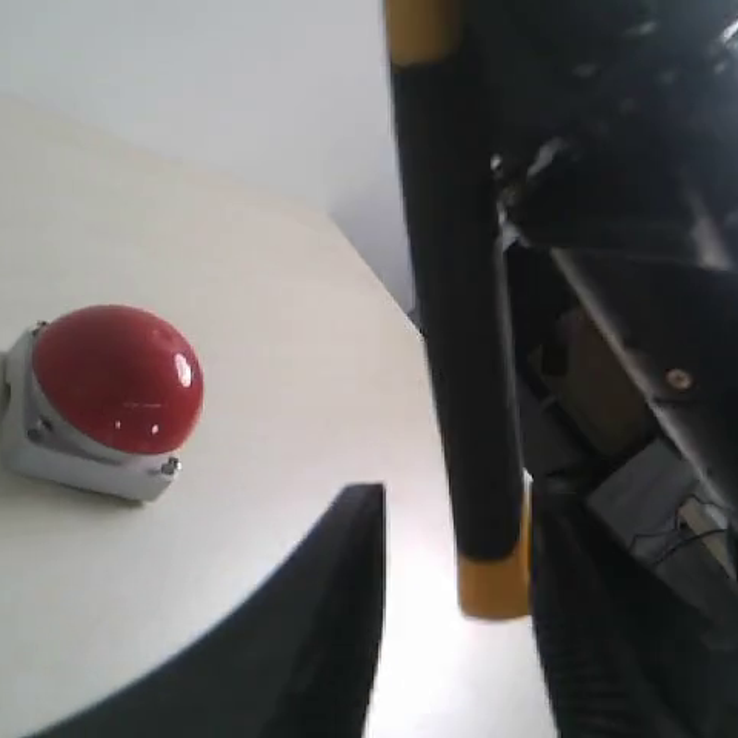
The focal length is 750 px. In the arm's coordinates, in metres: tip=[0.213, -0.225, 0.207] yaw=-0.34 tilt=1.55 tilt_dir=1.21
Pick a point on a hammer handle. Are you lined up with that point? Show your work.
Hammer handle: pixel (451, 309)
Going straight down, the gripper lands: below the picture
Offset right in the picture ≈ -0.029 m
Offset up in the picture ≈ 0.001 m
Picture right, in the arm's axes = (cos(yaw), sin(yaw)) = (cos(-0.34), sin(-0.34)) = (0.943, -0.333)
Picture up, in the arm's axes = (-sin(yaw), cos(yaw)) = (0.333, 0.943)
Move = offset right × picture right + offset up × picture up = -0.029 × (0.943, -0.333) + 0.001 × (0.333, 0.943) = (-0.027, 0.011) m
Goal = tip + move = (0.213, -0.225) + (-0.027, 0.011) = (0.186, -0.214) m
Distance to move = √((-0.027)² + 0.011²) = 0.029 m
Lined up (within 0.02 m)? 0.029 ≥ 0.02, so no
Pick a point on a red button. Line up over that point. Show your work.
Red button: pixel (116, 377)
Going straight down, the gripper lands: below the picture
Offset right in the picture ≈ -0.050 m
Offset up in the picture ≈ 0.242 m
Picture right, in the arm's axes = (cos(yaw), sin(yaw)) = (cos(-0.34), sin(-0.34)) = (0.943, -0.333)
Picture up, in the arm's axes = (-sin(yaw), cos(yaw)) = (0.333, 0.943)
Move = offset right × picture right + offset up × picture up = -0.050 × (0.943, -0.333) + 0.242 × (0.333, 0.943) = (0.033, 0.245) m
Goal = tip + move = (0.213, -0.225) + (0.033, 0.245) = (0.246, 0.020) m
Distance to move = √(0.033² + 0.245²) = 0.247 m
Lined up already (within 0.02 m)? 0.247 ≥ 0.02, so no
